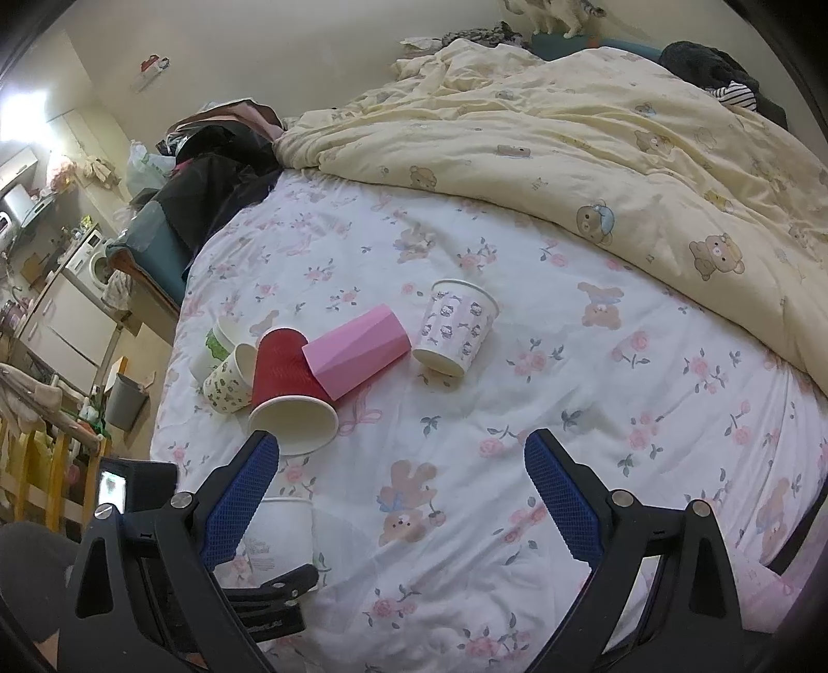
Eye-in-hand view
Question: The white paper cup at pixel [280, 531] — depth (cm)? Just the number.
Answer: 25.1

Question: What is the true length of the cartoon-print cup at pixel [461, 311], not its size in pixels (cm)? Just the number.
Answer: 8.4

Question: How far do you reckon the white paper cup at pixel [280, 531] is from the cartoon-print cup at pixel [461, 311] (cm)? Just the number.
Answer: 26.7

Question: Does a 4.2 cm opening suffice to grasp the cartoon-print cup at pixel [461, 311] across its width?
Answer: no

